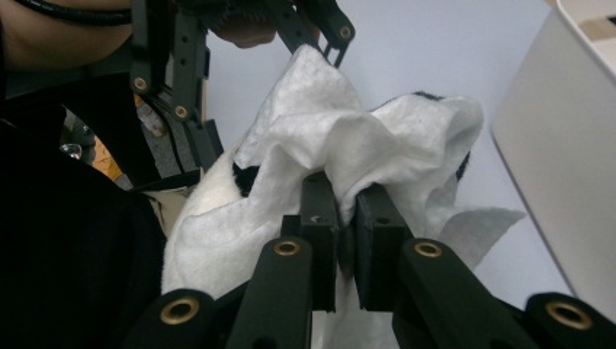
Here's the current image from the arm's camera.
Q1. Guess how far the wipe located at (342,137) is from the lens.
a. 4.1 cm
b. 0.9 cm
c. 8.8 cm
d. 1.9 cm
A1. c.

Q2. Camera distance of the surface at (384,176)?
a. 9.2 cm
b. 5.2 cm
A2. a.

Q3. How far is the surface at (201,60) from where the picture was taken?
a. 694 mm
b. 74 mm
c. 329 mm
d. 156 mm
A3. d.

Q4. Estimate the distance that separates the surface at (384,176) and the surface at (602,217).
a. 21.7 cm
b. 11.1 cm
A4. a.

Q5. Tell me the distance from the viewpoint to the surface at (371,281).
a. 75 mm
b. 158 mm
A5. a.

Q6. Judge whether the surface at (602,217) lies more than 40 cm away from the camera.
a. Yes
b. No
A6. b.

